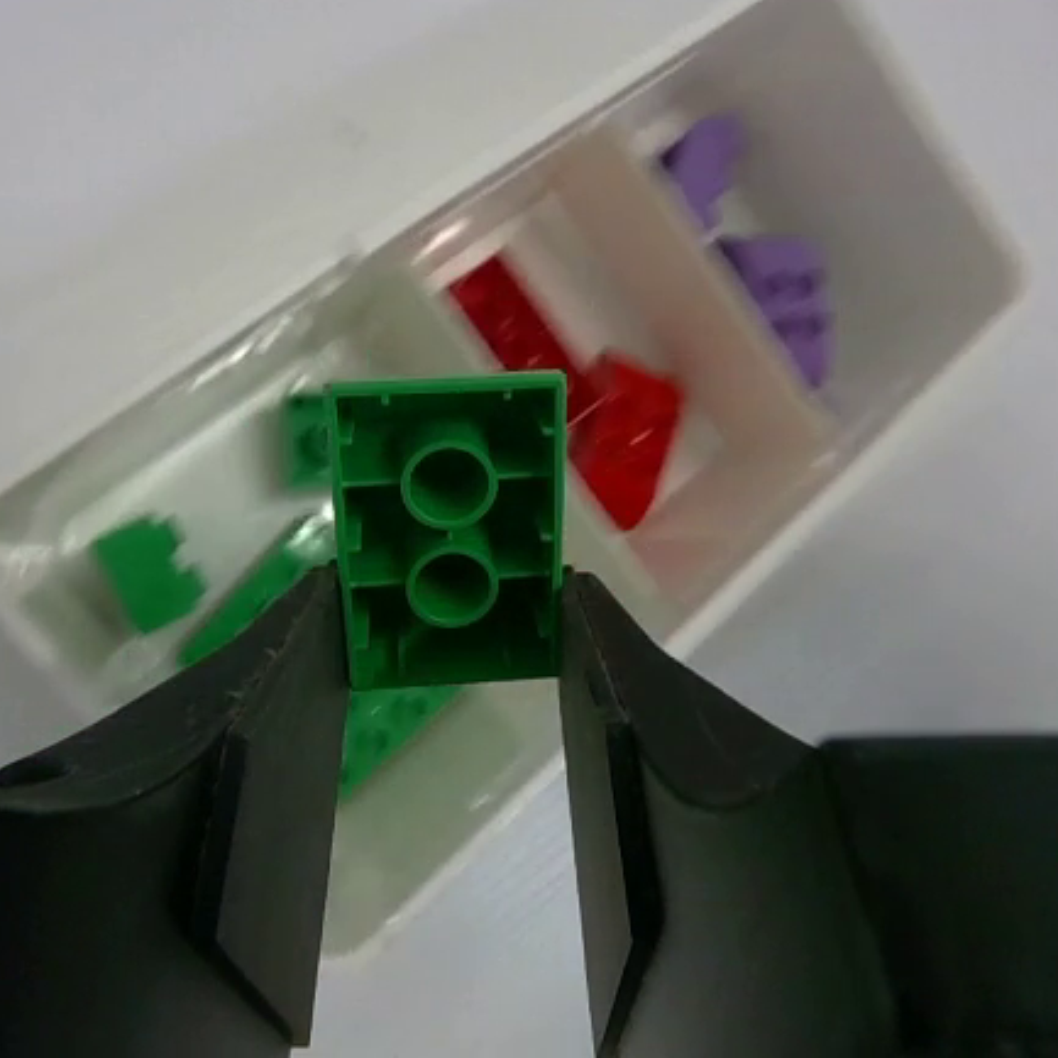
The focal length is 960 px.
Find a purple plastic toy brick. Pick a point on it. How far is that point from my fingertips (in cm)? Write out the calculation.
Where the fingertips would meet: at (454, 591), depth ≈ 14.9 cm
Purple plastic toy brick: at (702, 160), depth ≈ 35.3 cm
Forward = object depth − fingertip depth = 35.3 − 14.9 = 20.4 cm
Right of the fingertips ≈ 8.2 cm
Down from the fingertips ≈ -13.4 cm
Distance = √(forward² + right² + down²) = √(20.4² + 8.2² + (-13.4)²) = 25.7 cm
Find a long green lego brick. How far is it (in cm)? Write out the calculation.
Location: (448, 465)
Edge pixels: (338, 538), (560, 524)
Size in the image = √((560 − 338)² + (538 − 524)²) = 222 px
Physical size ≈ 3.1 cm
Distance from the camera = focal length × physical size / size in the image = 960 × 3.1 / 222 = 13.4 cm
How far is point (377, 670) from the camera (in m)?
0.143
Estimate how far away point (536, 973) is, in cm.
33.5
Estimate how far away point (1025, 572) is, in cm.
43.5
